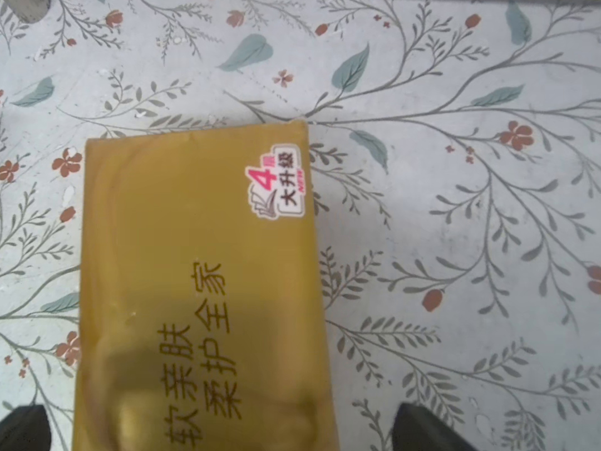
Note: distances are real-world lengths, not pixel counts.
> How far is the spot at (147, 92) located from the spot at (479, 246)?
roughly 197 millimeters
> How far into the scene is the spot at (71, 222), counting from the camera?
roughly 186 millimeters
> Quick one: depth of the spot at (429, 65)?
roughly 232 millimeters
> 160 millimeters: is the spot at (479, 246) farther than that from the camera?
yes
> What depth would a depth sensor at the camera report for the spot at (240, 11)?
roughly 228 millimeters
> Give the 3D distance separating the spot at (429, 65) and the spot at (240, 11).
roughly 115 millimeters
